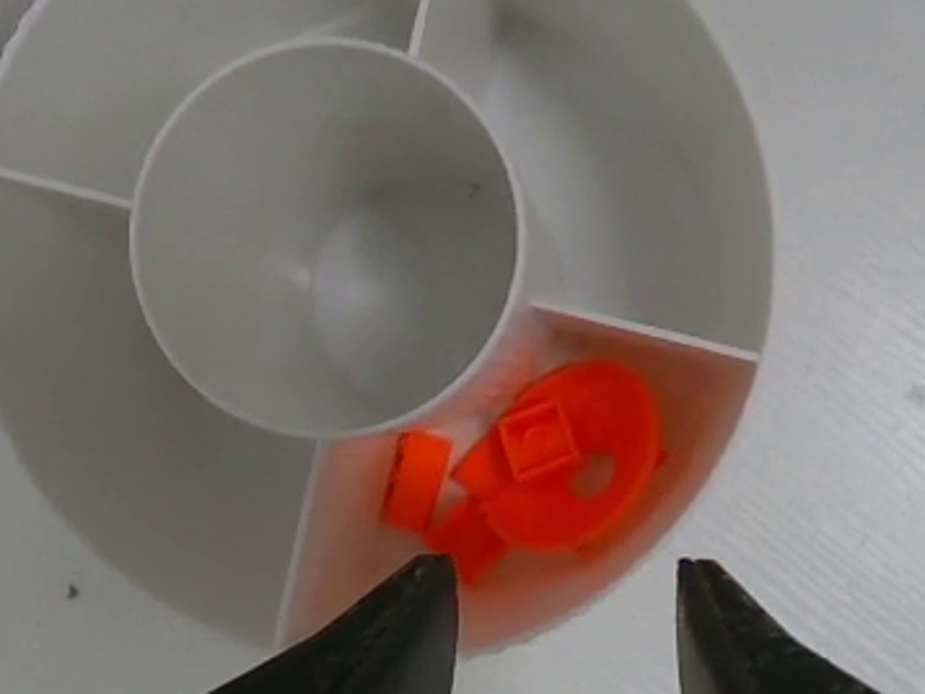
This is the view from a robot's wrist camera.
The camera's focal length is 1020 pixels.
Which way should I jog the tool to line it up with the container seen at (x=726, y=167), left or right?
right

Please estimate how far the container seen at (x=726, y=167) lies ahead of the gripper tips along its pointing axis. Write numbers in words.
eighty millimetres

